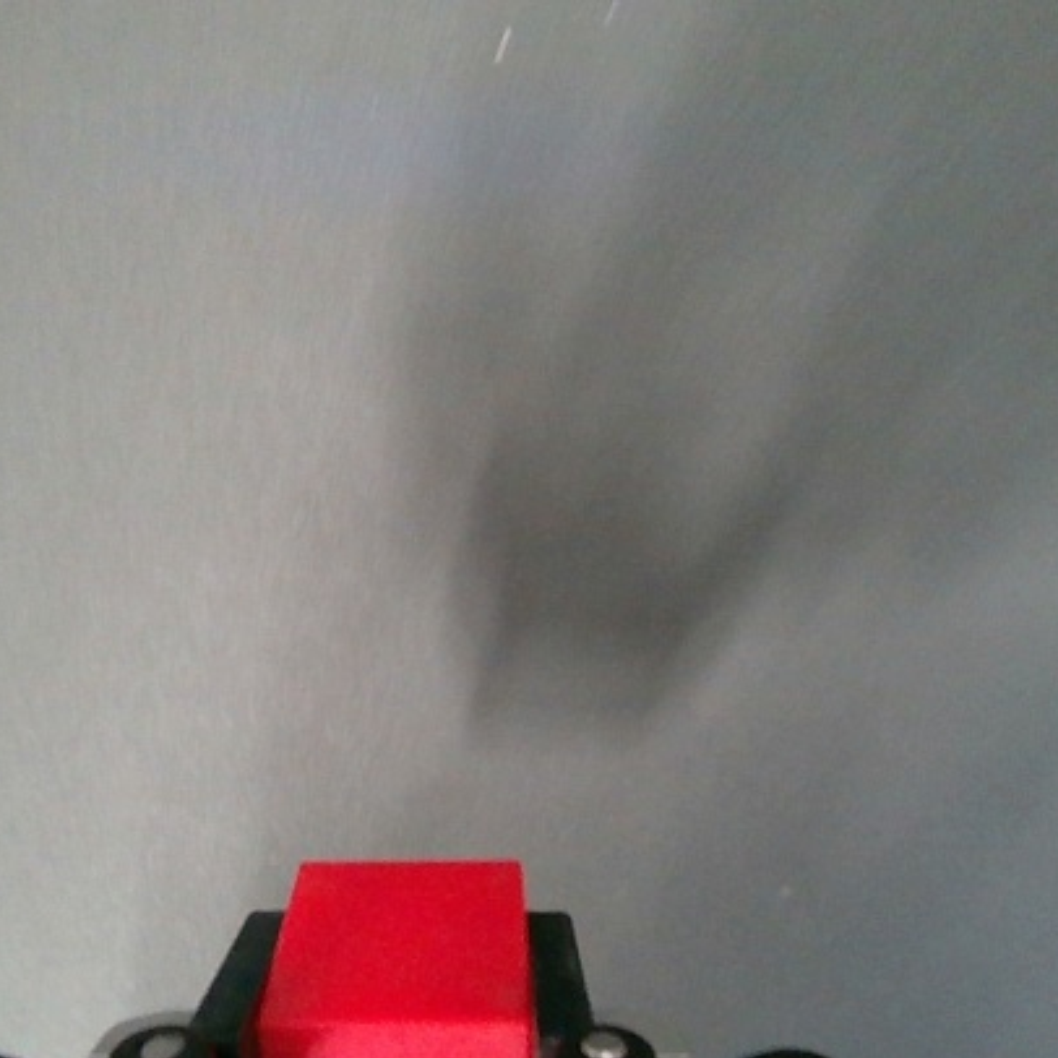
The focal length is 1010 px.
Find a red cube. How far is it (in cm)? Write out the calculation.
Location: (397, 1004)
Edges: (261, 1038), (532, 1038)
Span in the image = 532 - 261 = 271 px
Real span: about 3.4 cm
Distance from the camera = focal length * real span / span in the image = 1010 * 3.4 / 271 = 12.7 cm
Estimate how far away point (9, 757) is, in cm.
22.1
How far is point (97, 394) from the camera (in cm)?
18.4
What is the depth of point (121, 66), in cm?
16.0
